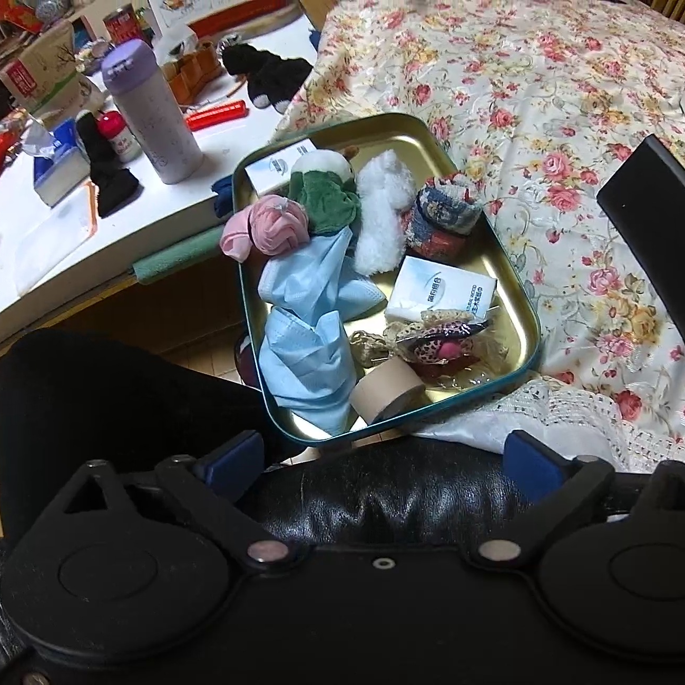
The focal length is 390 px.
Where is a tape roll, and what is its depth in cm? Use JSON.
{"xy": [387, 393], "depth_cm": 24.0}
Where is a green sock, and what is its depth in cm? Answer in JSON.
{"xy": [326, 197], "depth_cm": 29.3}
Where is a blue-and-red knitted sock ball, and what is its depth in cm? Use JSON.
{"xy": [447, 210], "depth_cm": 27.4}
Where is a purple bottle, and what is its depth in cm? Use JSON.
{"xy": [150, 116], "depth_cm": 30.5}
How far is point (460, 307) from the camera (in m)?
0.273
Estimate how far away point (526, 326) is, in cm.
28.8
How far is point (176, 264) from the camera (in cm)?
42.4
